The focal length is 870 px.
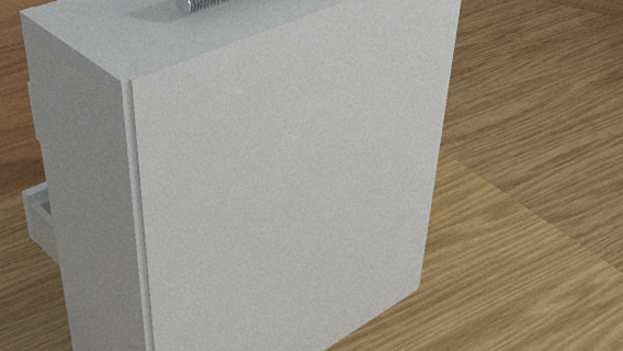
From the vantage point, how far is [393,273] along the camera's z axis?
1.017m

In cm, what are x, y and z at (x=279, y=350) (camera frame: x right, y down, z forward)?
(-3.4, 18.3, 92.2)

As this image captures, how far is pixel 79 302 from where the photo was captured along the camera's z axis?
862mm

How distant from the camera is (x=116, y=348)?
0.830m

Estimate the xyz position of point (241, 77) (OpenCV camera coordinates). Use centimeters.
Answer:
(-5.6, -7.9, 69.6)

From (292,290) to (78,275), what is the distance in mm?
213

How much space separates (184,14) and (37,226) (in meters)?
0.370

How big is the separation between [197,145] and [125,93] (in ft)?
0.299

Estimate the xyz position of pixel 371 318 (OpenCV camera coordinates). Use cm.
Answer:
(6.9, 16.6, 103.0)

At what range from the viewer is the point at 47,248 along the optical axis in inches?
37.25

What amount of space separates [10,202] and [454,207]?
0.611 metres

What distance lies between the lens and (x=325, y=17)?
0.733 meters

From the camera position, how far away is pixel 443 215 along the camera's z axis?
3.936 ft

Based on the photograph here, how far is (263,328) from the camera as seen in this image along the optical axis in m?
0.883

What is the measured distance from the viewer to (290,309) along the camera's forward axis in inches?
35.47

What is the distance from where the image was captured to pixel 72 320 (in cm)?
90.0
